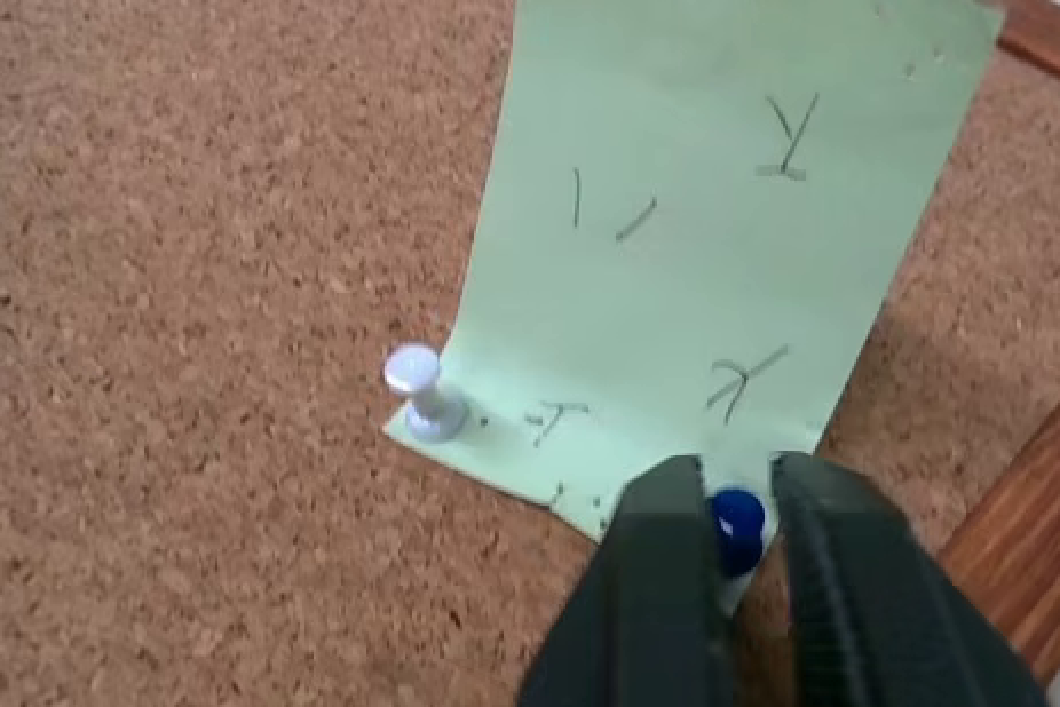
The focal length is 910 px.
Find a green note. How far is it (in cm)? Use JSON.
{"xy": [738, 99], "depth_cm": 10.0}
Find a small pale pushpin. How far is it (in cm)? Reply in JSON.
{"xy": [413, 369], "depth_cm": 10.8}
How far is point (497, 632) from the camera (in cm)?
10.4
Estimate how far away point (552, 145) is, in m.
0.11
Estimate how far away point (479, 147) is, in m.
0.15
